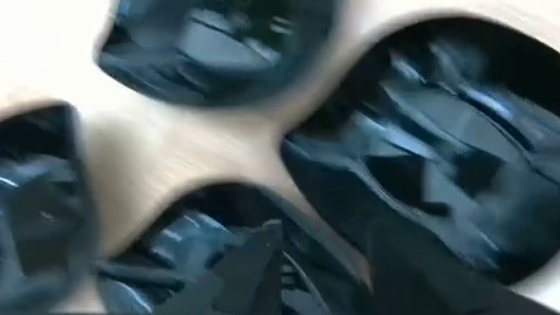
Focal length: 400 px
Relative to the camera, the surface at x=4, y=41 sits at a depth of 19.9 cm.
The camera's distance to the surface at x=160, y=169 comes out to 17.1 cm.
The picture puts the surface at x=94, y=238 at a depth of 15.3 cm.
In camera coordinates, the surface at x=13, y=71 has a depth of 19.6 cm.
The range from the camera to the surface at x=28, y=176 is 15.6 cm.
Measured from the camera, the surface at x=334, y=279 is 12.6 cm away.
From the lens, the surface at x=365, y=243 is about 13.5 cm away.
